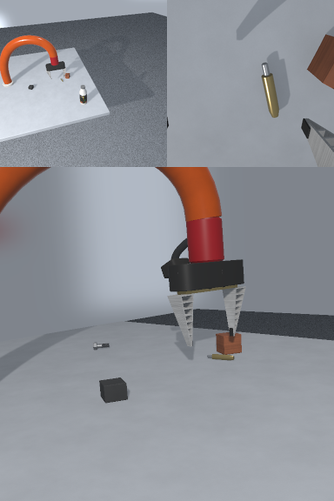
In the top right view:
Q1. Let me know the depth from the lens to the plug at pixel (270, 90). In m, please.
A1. 0.16 meters

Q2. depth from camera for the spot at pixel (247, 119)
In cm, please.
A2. 18 centimeters

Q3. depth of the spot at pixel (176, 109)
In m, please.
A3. 0.17 meters

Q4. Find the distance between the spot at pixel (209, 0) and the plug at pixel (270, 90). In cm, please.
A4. 9 centimeters

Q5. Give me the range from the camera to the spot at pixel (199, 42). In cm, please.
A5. 15 centimeters

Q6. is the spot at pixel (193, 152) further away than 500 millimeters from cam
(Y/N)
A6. N

